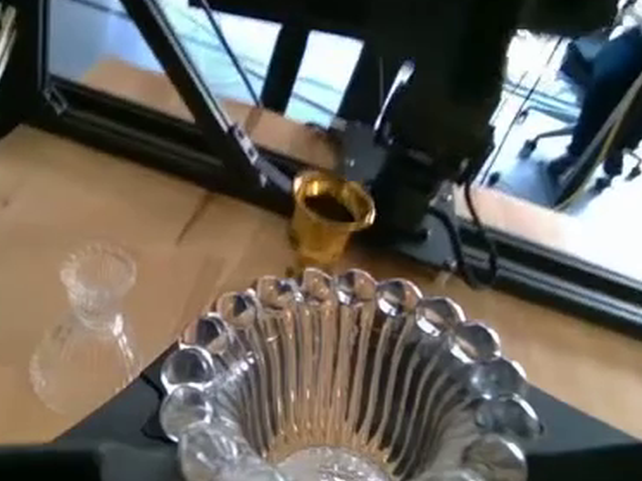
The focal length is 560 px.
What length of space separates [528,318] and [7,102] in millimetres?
505

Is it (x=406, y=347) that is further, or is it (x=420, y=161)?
(x=420, y=161)

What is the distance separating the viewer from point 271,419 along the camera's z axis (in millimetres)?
79

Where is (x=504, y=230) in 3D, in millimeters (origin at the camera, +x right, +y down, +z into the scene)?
(189, -11, 603)

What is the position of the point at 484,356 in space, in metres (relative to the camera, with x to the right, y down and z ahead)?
(0.023, 0.017, 0.083)

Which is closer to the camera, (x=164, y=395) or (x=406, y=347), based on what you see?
(x=164, y=395)

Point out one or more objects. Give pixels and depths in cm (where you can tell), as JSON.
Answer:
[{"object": "ribbed glass holder", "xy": [340, 371]}, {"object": "short brass holder", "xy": [328, 216], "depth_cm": 21.8}]

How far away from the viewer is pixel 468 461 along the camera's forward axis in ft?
0.22

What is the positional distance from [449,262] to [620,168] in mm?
2872

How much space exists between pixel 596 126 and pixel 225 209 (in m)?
2.58

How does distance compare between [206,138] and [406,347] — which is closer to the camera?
[406,347]

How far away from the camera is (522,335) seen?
50.3cm

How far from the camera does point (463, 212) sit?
580 mm

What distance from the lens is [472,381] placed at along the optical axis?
75mm

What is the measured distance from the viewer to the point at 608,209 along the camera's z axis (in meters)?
2.88

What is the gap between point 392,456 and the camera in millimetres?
92

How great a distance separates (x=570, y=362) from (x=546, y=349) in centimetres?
2.2

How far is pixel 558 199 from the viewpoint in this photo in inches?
107.95
